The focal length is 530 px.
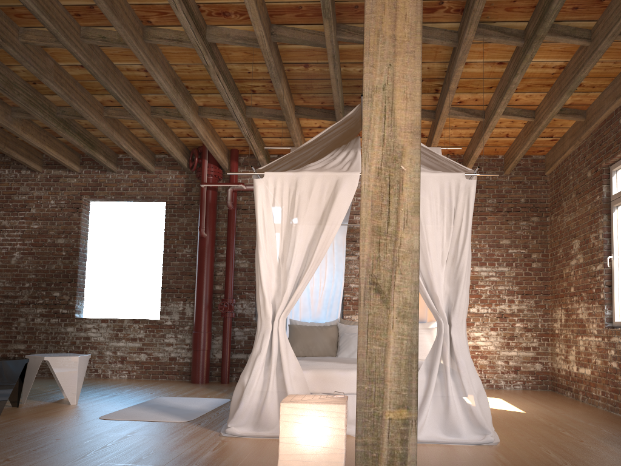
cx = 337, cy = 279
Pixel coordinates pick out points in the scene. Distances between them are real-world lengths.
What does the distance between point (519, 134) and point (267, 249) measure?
4.33m

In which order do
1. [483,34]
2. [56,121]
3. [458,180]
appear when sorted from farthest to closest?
[56,121]
[483,34]
[458,180]

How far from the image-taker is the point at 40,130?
7.17 meters

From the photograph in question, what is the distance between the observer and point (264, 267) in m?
4.27

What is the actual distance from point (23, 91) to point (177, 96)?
5.79 ft

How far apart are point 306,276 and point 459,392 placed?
1.50m

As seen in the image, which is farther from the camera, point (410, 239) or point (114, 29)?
point (114, 29)

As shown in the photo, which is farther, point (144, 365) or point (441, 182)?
point (144, 365)

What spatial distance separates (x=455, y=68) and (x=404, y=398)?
362 cm

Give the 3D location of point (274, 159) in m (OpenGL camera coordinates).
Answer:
(-0.95, 1.79, -8.00)

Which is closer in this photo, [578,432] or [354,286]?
[578,432]

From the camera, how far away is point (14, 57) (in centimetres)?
497

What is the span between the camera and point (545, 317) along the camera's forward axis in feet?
24.9

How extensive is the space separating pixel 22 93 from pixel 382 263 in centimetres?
535

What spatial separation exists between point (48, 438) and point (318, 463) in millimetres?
2456

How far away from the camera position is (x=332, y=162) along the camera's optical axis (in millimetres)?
4541

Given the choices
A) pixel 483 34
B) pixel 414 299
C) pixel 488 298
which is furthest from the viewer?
pixel 488 298

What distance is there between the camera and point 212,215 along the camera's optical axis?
7.71 metres

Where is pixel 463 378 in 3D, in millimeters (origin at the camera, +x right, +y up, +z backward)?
(966, -757, -4090)

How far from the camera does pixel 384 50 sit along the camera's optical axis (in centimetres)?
264

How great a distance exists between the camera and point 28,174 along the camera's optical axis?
8199mm

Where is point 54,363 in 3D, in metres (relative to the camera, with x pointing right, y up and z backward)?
(-2.83, -0.84, -5.35)

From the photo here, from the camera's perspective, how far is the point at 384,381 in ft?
8.21
